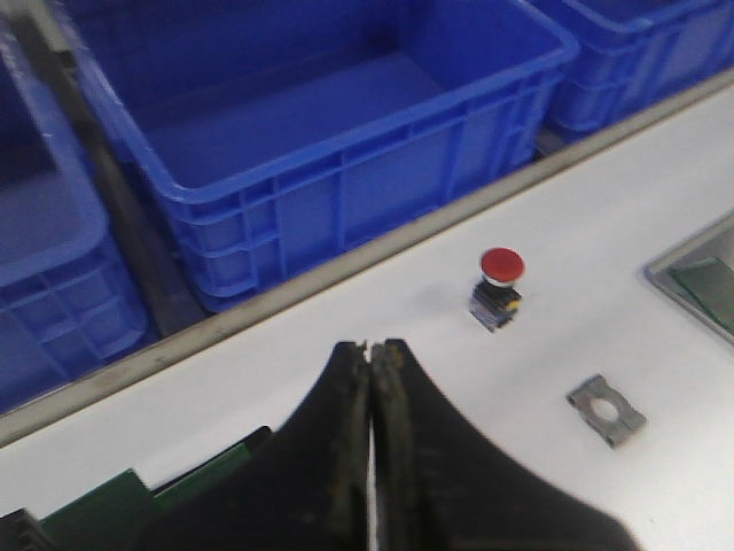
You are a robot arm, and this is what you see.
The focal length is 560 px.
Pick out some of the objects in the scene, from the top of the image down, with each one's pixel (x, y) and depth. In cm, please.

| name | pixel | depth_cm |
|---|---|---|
| blue plastic bin | [635, 54] | 59.9 |
| blue plastic bin | [274, 140] | 64.1 |
| gray metal tray | [717, 240] | 60.6 |
| green circuit board | [709, 281] | 56.8 |
| blue plastic bin | [70, 305] | 36.7 |

